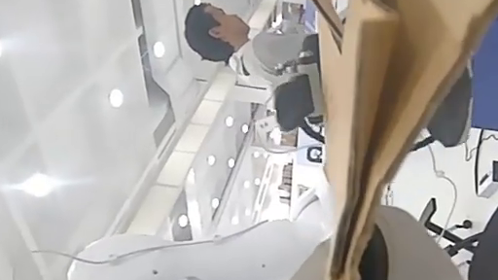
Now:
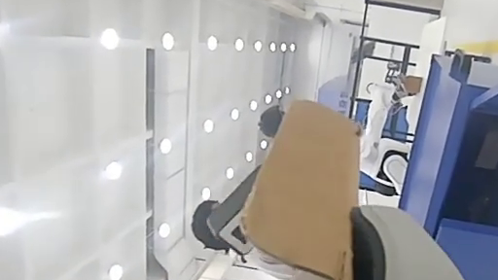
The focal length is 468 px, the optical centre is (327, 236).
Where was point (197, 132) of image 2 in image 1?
out of view
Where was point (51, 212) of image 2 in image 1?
[36, 35]
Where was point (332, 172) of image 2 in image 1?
moved
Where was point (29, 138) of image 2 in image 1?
out of view
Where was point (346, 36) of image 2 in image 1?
out of view
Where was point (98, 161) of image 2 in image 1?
out of view
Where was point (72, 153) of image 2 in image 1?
out of view
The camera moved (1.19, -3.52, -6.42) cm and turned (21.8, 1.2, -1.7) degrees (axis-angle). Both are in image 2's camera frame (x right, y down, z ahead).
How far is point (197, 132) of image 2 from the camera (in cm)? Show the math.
In image 1: out of view, so can't triangulate
Depth ≈ 712.2 cm
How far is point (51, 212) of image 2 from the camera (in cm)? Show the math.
In image 1: (36, 35)
Lens distortion: too large to triangulate
Depth ≈ 473.8 cm
